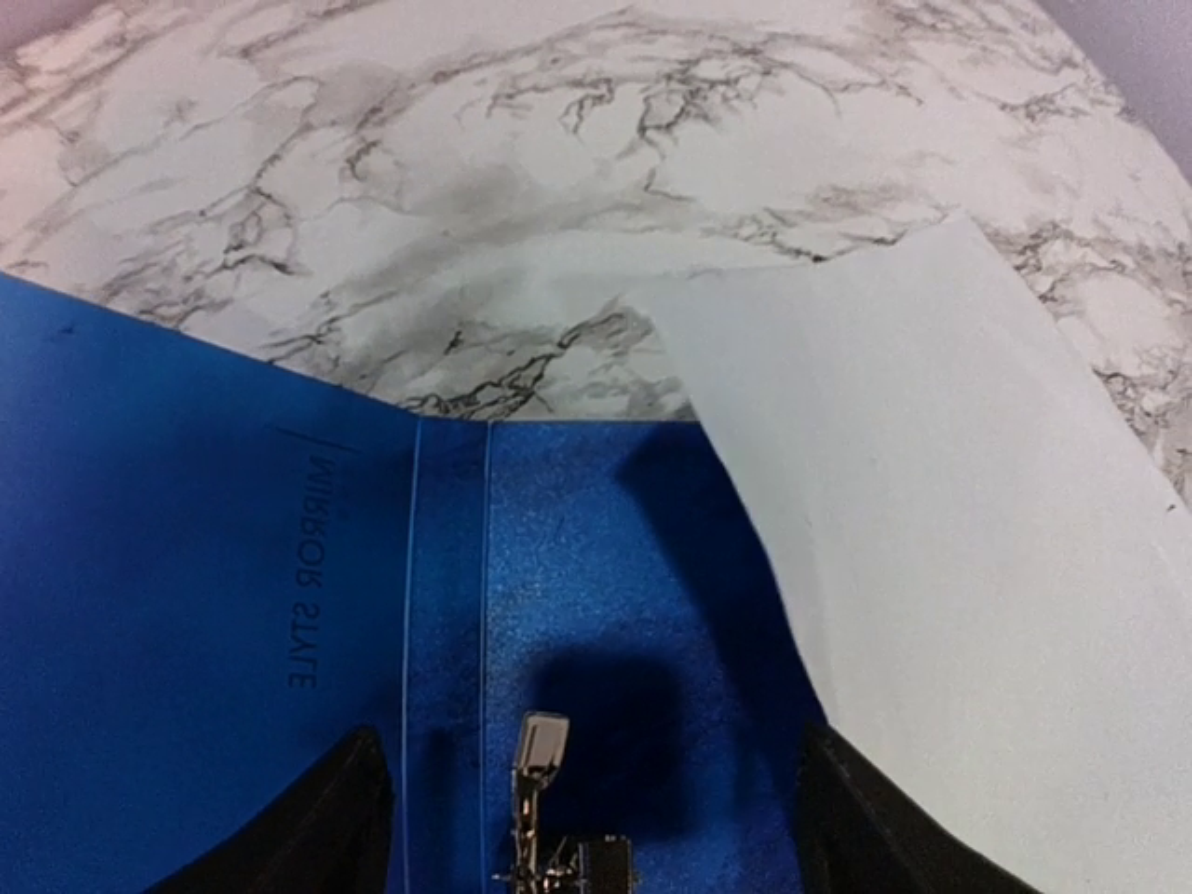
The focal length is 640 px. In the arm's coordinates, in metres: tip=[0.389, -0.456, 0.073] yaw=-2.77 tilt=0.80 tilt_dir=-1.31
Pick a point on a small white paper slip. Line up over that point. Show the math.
Small white paper slip: at (975, 535)
Spot straight below the gripper: (573, 740)
Gap right in the image ≈ 0.123 m
Gap up in the image ≈ 0.049 m
Image right, in the arm's axes = (cos(yaw), sin(yaw)) = (cos(-2.77), sin(-2.77)) = (-0.932, -0.363)
Image up, in the arm's axes = (-sin(yaw), cos(yaw)) = (0.363, -0.932)
Move = gap right * image right + gap up * image up = 0.123 * (-0.932, -0.363) + 0.049 * (0.363, -0.932) = (-0.097, -0.090) m
Goal = tip + move = (0.389, -0.456) + (-0.097, -0.090) = (0.292, -0.546) m
Length of the move = sqrt((-0.097)^2 + (-0.090)^2) = 0.132 m
Lined up already (within 0.02 m)? 0.132 >= 0.02, so no
